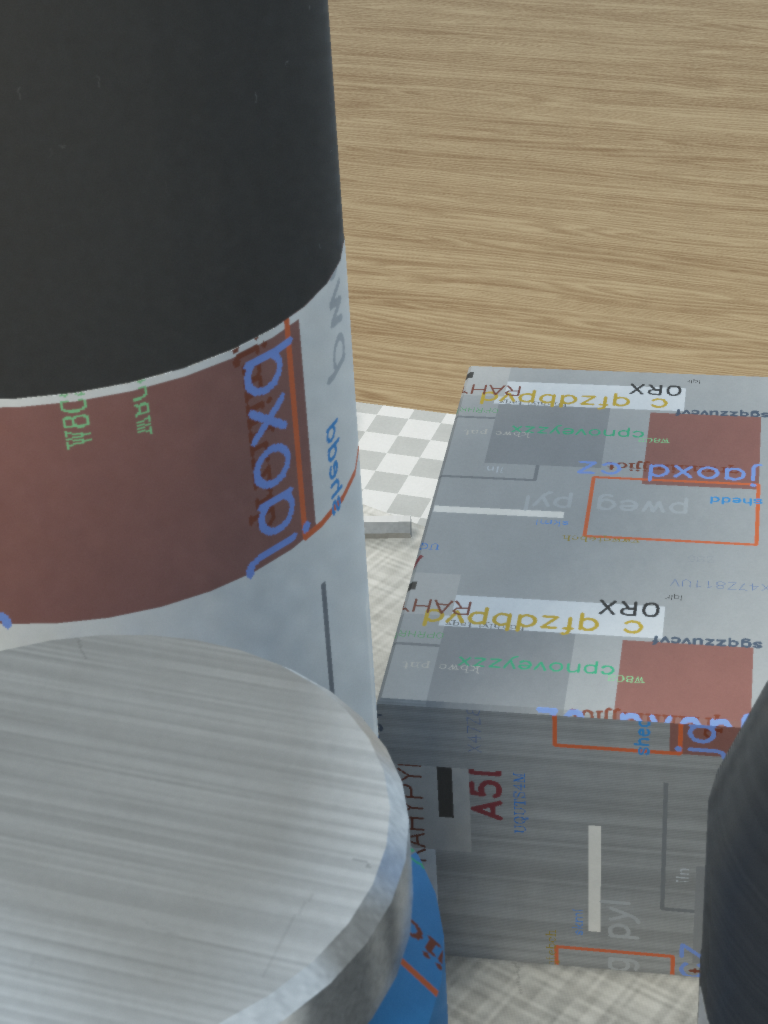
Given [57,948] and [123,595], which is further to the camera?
[123,595]

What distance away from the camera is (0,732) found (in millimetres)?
243

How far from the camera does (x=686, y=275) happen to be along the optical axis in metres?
2.263

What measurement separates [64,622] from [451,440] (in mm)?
160

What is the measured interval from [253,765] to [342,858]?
0.76 inches

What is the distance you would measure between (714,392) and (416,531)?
0.102 metres

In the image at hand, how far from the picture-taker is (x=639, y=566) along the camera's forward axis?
1.300 feet

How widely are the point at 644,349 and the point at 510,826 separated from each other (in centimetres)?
178.2

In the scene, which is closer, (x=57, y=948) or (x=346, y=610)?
(x=57, y=948)

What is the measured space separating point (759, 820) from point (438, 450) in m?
0.354

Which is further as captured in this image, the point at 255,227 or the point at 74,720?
the point at 255,227

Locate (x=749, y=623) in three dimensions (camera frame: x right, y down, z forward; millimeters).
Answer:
(67, 21, 379)

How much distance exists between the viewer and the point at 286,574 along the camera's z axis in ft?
1.012

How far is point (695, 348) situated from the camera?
212.3 centimetres

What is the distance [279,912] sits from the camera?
0.215m

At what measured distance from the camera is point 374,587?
504 mm

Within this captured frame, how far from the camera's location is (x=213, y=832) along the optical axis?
22.6 cm

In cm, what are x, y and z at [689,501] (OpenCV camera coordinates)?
(6.1, -0.2, 41.5)

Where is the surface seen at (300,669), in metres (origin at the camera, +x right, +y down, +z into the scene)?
(-0.013, 0.024, 0.319)

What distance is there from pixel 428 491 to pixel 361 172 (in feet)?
6.705

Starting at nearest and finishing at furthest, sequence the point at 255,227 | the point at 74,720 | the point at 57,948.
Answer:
the point at 57,948
the point at 74,720
the point at 255,227

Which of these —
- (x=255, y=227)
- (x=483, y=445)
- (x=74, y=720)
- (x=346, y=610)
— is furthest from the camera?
(x=483, y=445)

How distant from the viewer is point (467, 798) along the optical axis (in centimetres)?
37.5
